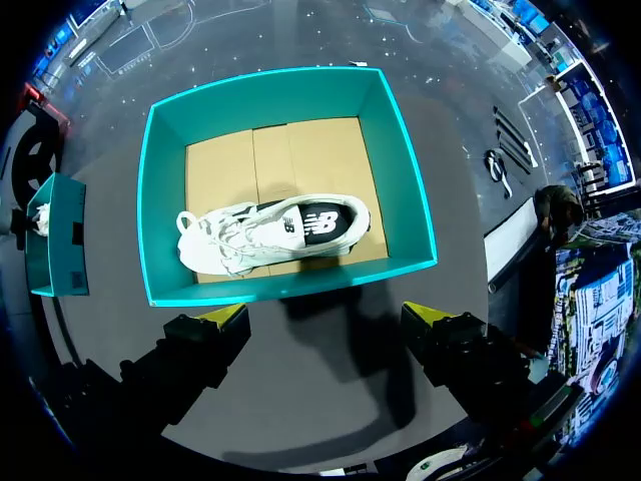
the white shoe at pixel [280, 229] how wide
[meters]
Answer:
The white shoe at pixel [280, 229]: about 0.079m.
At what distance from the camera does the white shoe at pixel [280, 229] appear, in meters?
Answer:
Around 0.259m.
